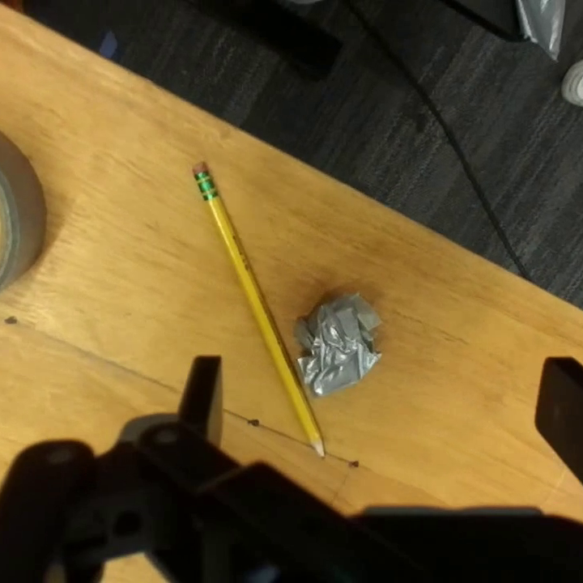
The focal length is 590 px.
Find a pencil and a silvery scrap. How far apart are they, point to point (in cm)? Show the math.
Pencil: at (262, 312), depth ≈ 32.3 cm
Silvery scrap: at (340, 343), depth ≈ 31.7 cm
Gap in the image plane ≈ 4.5 cm
Depth gap = 32.3 - 31.7 = 0.6 cm
Distance = sqrt(gap in the image plane^2 + depth gap^2) = sqrt(4.5^2 + 0.6^2) = 4.5 cm
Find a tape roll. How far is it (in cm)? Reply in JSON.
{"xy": [24, 195], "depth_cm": 27.0}
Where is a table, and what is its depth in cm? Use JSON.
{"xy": [97, 260], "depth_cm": 31.2}
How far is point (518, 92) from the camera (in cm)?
120.8
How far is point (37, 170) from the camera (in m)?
0.30
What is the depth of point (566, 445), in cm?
14.6
